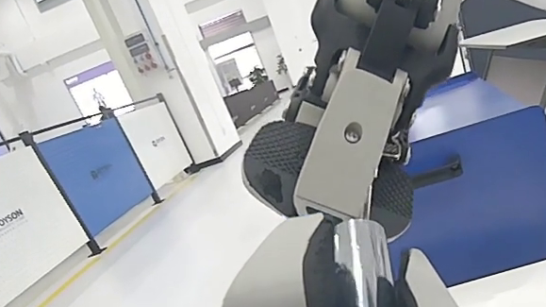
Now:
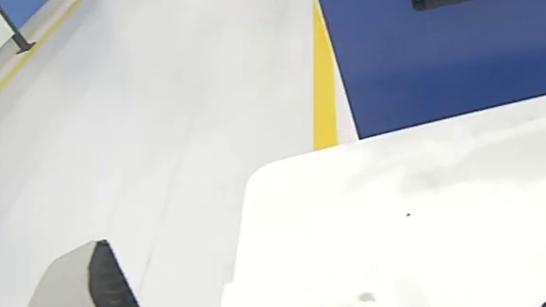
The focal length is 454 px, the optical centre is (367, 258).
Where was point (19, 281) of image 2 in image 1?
out of view
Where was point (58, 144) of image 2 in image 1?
out of view
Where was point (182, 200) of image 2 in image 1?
out of view
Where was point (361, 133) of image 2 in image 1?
out of view
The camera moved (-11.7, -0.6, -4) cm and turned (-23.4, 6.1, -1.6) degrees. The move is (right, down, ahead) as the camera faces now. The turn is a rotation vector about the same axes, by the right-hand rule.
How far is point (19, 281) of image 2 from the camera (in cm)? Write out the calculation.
Same point in image 1: out of view, so can't triangulate
Depth by eye ≈ 165.9 cm
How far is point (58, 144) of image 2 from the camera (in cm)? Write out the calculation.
Same point in image 1: out of view, so can't triangulate
Depth by eye ≈ 230.3 cm
